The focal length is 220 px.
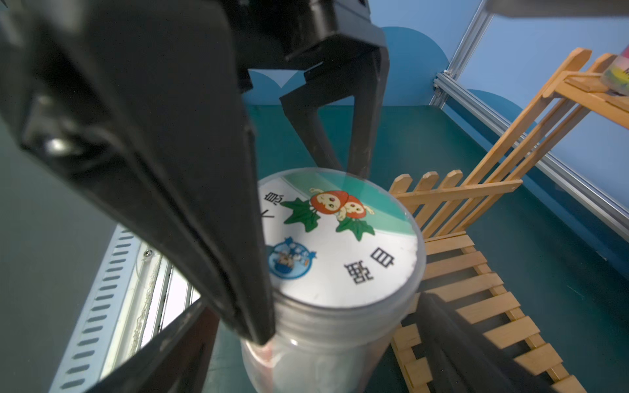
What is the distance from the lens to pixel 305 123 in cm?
15.0

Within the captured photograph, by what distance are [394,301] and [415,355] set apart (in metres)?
0.272

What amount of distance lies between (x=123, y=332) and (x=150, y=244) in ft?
1.015

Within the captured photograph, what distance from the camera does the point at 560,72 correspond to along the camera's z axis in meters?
0.190

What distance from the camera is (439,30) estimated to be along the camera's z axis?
2.046 ft

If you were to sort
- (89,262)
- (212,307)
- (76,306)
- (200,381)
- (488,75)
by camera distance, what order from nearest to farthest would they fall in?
(212,307) → (200,381) → (76,306) → (89,262) → (488,75)

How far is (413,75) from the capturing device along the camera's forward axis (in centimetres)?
69.5

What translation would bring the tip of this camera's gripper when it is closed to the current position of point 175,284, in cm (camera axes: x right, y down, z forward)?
(-18.8, 7.5, 20.1)

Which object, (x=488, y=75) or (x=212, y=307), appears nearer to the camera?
(x=212, y=307)

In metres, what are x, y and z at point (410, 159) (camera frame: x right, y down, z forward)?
(0.244, -0.060, 0.560)

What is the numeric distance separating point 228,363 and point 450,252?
0.356 metres

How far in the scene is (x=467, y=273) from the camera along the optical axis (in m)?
0.353

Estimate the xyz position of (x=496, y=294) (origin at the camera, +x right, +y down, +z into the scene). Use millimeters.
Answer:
(276, 156, 335)

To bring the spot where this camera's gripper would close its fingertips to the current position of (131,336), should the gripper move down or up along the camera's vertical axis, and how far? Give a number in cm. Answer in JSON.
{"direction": "down", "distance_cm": 11.3}

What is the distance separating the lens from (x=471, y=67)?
2.215ft

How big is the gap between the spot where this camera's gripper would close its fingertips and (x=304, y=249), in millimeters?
34

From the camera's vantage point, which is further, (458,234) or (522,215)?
(522,215)

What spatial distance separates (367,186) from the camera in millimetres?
109

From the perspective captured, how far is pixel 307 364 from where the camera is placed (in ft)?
0.256

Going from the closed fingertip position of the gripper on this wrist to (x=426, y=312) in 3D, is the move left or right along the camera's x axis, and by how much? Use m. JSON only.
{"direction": "right", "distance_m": 0.047}

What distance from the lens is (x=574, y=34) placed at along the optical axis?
1.510ft

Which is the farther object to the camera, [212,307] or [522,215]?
[522,215]

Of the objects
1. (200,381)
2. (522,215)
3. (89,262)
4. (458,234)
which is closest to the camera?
(200,381)

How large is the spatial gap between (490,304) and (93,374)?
1.621 ft

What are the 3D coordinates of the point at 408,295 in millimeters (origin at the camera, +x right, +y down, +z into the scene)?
(32, 35, 74)

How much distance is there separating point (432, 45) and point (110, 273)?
866mm

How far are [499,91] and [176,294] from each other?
843 mm
